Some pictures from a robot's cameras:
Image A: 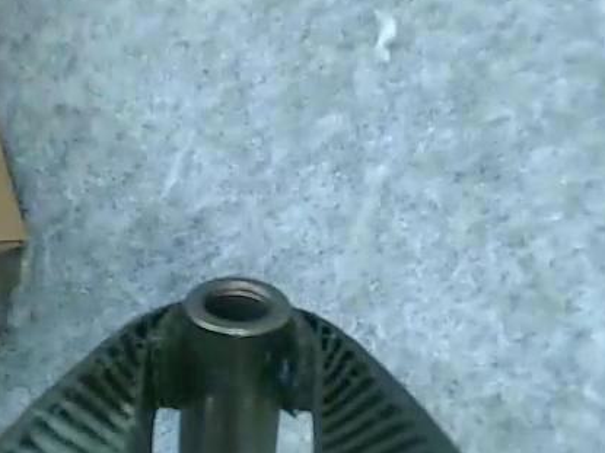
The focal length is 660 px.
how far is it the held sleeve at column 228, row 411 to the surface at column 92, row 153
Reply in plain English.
A string stretched from the held sleeve at column 228, row 411 to the surface at column 92, row 153 would measure 3.2 in.
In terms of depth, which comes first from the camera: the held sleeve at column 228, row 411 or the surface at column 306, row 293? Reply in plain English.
Of the held sleeve at column 228, row 411 and the surface at column 306, row 293, the lower depth value goes to the held sleeve at column 228, row 411.
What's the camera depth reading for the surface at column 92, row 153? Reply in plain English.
The surface at column 92, row 153 lies at roughly 6.4 in from the camera.
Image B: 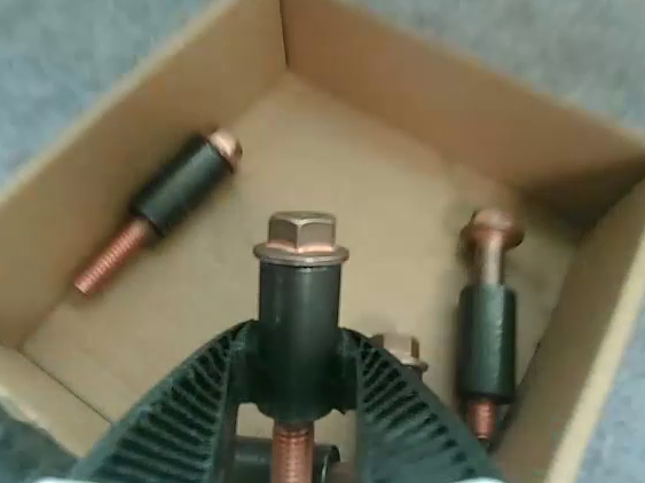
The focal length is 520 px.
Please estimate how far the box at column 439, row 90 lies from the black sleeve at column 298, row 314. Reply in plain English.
From the box at column 439, row 90 to the black sleeve at column 298, row 314 it is 4.5 in.
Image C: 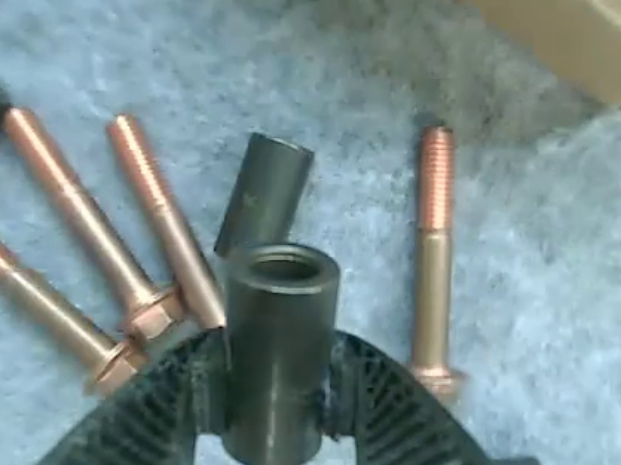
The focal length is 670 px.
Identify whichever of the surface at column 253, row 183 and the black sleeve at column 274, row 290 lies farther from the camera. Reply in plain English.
Between the surface at column 253, row 183 and the black sleeve at column 274, row 290, the more distant from the lens is the surface at column 253, row 183.
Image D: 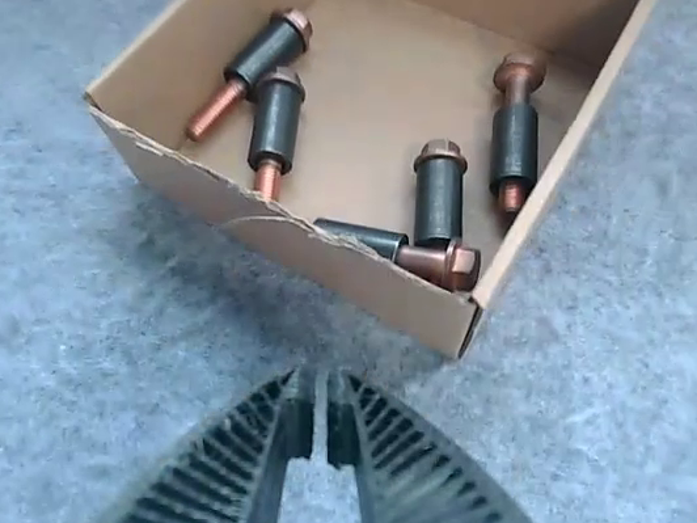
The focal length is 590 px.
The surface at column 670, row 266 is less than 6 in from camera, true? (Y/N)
N
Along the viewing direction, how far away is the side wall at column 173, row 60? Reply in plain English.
Looking through the camera, the side wall at column 173, row 60 is about 9.0 in away.
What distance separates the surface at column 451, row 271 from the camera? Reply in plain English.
In this image, the depth of the surface at column 451, row 271 is roughly 8.0 in.
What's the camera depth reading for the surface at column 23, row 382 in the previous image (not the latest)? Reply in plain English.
By my estimate, the surface at column 23, row 382 in the previous image (not the latest) is 7.8 in from the camera.
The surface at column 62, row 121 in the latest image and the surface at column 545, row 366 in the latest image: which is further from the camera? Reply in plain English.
Between the surface at column 545, row 366 in the latest image and the surface at column 62, row 121 in the latest image, the one that lies farther from the camera is the surface at column 62, row 121 in the latest image.
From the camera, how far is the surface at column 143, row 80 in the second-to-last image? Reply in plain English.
From where the picture was taken, the surface at column 143, row 80 in the second-to-last image is about 7.5 in away.
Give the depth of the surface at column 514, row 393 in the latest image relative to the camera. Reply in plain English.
From the lens, the surface at column 514, row 393 in the latest image is about 7.9 in away.
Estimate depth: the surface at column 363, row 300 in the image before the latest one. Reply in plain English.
The estimated depth of the surface at column 363, row 300 in the image before the latest one from the camera is 7.4 in.
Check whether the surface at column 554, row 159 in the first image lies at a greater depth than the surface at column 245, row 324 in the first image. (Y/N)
Y
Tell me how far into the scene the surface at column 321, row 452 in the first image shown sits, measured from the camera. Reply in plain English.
From the lens, the surface at column 321, row 452 in the first image shown is about 3.6 in away.
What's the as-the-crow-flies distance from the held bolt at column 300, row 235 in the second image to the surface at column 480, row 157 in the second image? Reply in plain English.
A string stretched from the held bolt at column 300, row 235 in the second image to the surface at column 480, row 157 in the second image would measure 4.7 in.
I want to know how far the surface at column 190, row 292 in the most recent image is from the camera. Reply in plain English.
Along the camera's viewing axis, the surface at column 190, row 292 in the most recent image is 8.8 in out.
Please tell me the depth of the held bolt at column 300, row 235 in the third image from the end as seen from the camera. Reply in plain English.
The camera is separated from the held bolt at column 300, row 235 in the third image from the end by 4.1 in.
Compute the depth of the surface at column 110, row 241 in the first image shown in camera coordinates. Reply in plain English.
The picture puts the surface at column 110, row 241 in the first image shown at a depth of 6.4 in.
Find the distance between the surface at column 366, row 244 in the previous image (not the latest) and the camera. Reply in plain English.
The camera is separated from the surface at column 366, row 244 in the previous image (not the latest) by 7.4 in.
